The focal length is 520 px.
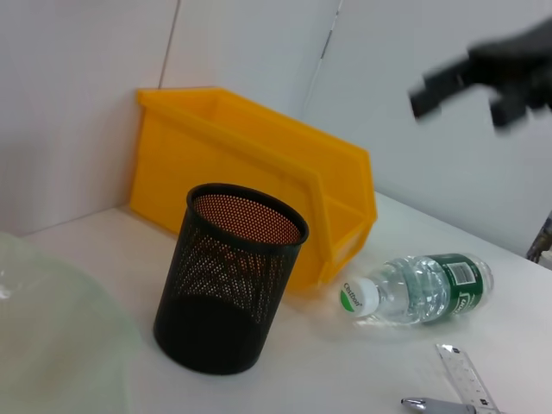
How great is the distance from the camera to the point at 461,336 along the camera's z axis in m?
0.496

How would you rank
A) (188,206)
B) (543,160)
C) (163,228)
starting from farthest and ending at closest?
(543,160) > (163,228) > (188,206)

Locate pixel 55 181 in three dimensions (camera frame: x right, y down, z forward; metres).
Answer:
(-0.172, -0.022, 0.426)

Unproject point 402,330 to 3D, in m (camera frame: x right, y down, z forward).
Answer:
(0.118, 0.109, 0.471)

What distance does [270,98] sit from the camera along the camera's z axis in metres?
0.732

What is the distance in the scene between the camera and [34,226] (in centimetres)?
42.7

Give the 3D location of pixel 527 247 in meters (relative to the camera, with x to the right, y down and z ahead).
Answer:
(0.380, 0.057, 0.782)

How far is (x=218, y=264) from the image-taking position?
0.316 m

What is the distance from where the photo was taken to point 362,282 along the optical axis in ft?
1.424

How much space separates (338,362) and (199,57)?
0.323 meters

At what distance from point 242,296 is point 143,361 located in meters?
0.078

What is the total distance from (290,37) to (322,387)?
1.588ft

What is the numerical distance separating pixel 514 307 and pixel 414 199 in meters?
0.272

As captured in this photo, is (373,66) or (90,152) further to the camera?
(373,66)

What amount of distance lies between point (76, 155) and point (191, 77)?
15.6 centimetres

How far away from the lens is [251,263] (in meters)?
0.314

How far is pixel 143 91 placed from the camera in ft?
1.514

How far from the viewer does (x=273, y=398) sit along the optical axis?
1.128 feet

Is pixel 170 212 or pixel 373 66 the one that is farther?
pixel 373 66

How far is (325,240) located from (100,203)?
0.712 ft

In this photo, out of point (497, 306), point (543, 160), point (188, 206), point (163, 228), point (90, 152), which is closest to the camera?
point (188, 206)

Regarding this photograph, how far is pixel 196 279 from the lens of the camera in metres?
0.326
